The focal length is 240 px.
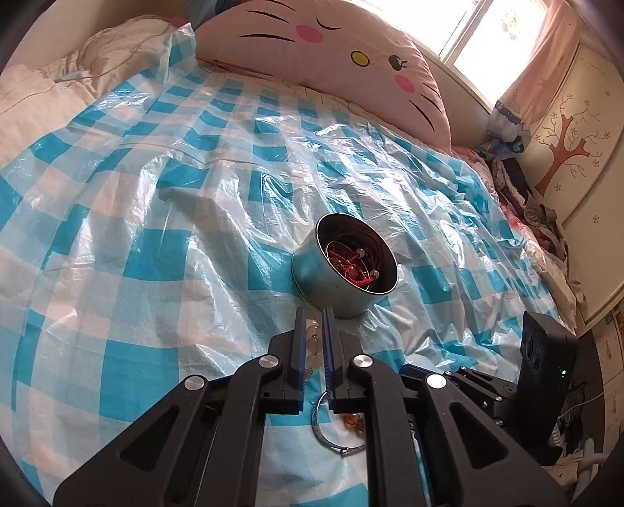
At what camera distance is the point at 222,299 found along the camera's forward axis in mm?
175

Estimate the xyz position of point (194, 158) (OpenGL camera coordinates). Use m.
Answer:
(-0.148, 0.122, -0.265)

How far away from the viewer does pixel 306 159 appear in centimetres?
37.6

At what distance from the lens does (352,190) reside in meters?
0.357

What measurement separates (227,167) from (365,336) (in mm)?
248

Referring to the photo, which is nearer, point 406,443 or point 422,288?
point 406,443

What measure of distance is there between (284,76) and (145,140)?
0.625m

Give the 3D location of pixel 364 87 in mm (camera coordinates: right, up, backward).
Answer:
(191, 584, -685)

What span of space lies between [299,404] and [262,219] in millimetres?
203

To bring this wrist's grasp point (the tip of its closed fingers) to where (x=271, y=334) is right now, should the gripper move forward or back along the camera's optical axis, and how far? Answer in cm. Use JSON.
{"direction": "forward", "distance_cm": 4.6}

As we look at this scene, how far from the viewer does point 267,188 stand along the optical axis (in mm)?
277

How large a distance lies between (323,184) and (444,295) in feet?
0.778

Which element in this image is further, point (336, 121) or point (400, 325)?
point (336, 121)

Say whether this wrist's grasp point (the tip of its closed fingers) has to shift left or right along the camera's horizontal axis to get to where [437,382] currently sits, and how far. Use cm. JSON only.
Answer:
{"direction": "right", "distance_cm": 4.3}

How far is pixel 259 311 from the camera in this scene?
0.183m

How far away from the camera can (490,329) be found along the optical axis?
30.0cm

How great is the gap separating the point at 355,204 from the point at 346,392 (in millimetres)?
308

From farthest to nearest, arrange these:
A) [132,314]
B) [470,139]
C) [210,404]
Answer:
[470,139], [132,314], [210,404]

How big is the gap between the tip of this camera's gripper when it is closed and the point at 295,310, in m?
0.070

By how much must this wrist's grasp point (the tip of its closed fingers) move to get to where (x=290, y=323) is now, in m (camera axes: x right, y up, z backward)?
(-0.015, -0.021, -0.058)

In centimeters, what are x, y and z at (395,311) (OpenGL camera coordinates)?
(9.8, -6.6, -25.6)

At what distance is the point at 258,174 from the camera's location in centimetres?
28.5

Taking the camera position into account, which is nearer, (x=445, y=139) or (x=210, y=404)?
(x=210, y=404)

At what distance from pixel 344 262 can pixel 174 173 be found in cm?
21.6

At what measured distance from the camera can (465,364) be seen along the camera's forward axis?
0.225m

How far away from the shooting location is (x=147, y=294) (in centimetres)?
15.3

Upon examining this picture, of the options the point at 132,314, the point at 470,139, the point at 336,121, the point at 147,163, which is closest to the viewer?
the point at 132,314
